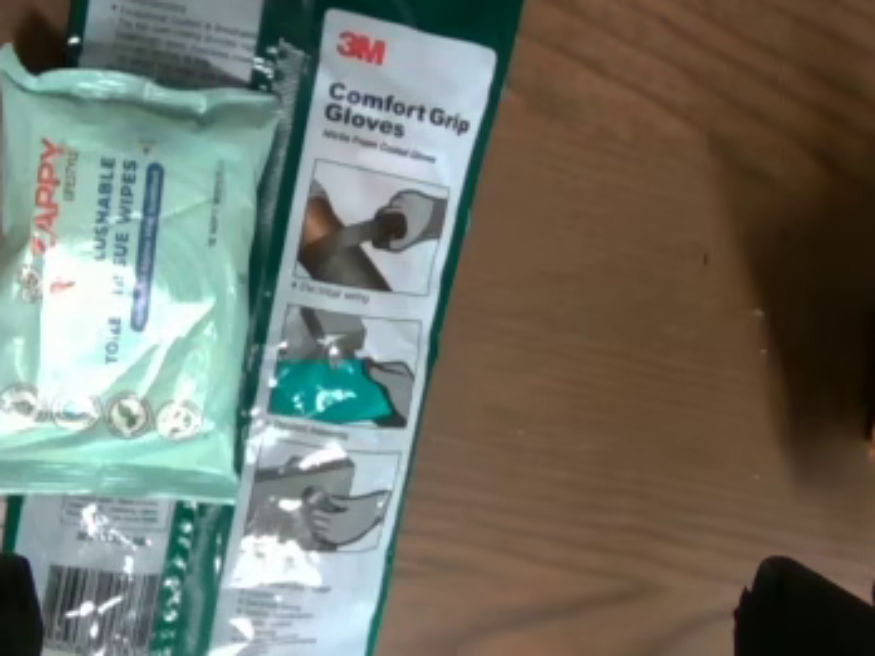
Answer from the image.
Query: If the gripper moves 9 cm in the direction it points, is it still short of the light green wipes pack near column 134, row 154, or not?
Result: yes
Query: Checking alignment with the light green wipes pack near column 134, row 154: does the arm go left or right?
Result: left
